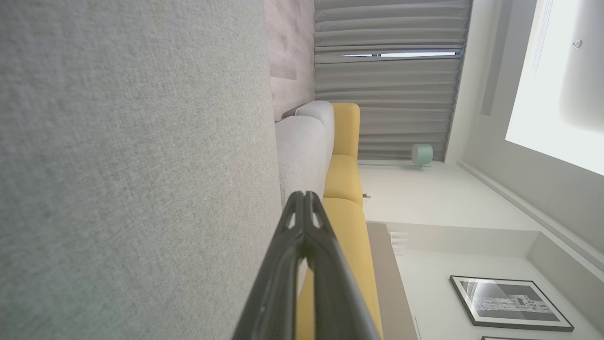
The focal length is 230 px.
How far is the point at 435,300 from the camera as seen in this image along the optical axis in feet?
5.301

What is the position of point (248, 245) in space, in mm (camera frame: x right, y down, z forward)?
(-61, 76, 266)

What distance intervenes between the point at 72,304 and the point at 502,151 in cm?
358.4

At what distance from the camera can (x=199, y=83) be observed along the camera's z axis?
0.173m

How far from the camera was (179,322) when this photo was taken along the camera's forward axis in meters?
0.159

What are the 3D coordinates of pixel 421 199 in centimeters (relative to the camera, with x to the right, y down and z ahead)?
(125.4, 20.0, 240.0)

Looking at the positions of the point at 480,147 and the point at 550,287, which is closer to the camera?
the point at 550,287

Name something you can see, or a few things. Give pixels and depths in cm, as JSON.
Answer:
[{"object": "cushion", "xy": [132, 165], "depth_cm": 12.1}]

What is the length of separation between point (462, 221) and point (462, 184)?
99.0 centimetres

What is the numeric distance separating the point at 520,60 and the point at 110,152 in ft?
11.865

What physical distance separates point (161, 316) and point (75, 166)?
0.106 meters

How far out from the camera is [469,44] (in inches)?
114.02

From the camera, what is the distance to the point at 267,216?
0.337 metres

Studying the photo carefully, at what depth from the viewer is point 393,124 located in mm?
3488

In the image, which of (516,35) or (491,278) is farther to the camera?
(516,35)

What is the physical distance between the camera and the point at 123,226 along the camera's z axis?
11.8cm

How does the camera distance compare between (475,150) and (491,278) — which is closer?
(491,278)

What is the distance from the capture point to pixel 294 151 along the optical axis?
2.623 feet
